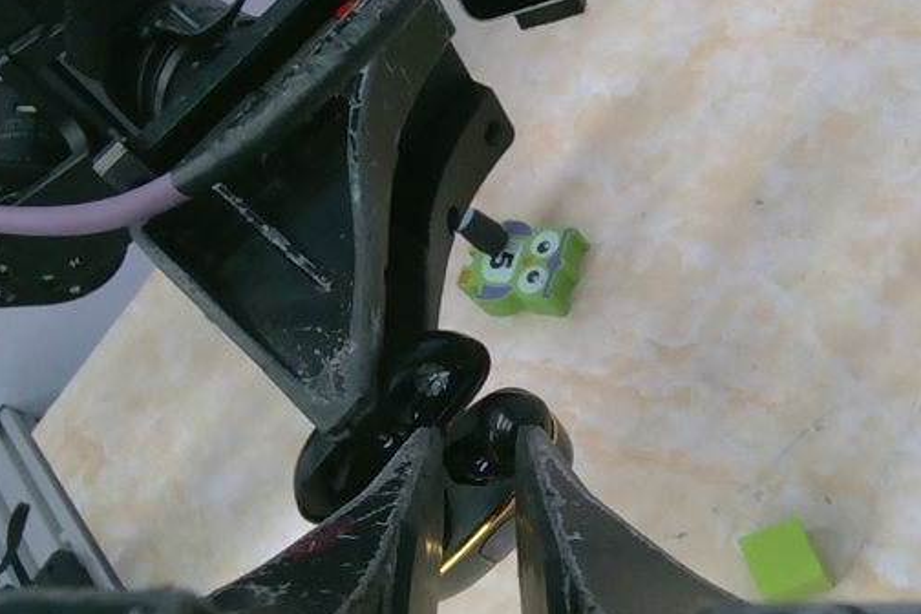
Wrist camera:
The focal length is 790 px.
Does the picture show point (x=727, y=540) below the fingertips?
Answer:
Yes.
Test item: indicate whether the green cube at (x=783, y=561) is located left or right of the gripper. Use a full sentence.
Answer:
Compared with the jaws, the green cube at (x=783, y=561) is off to the right.
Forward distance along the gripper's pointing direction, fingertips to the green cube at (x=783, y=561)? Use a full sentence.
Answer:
For the fingertips to be even with the green cube at (x=783, y=561), the arm must advance 4.8 centimetres.
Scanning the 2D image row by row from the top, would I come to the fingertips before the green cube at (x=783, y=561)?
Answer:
Yes.
